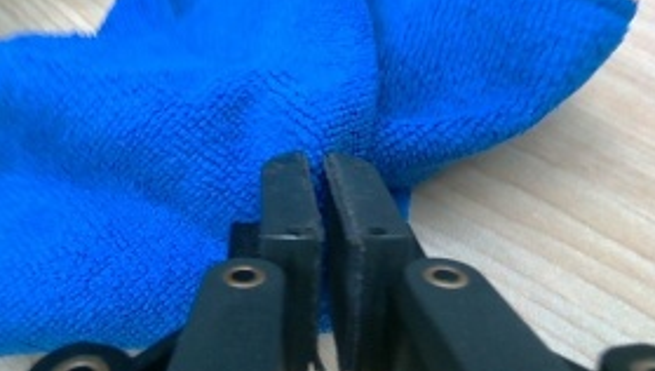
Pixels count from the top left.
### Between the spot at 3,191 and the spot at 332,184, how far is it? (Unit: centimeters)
Roughly 10.3cm in a straight line.

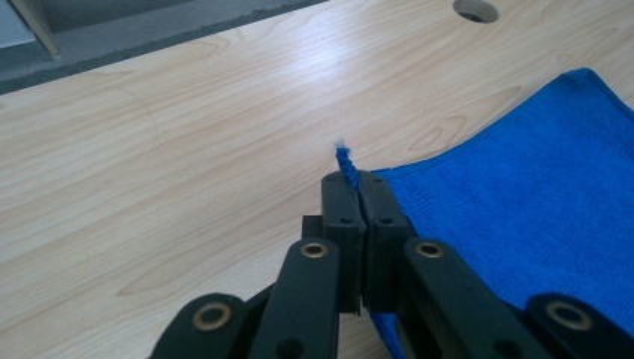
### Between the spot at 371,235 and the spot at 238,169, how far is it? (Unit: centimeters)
Roughly 14.6cm in a straight line.

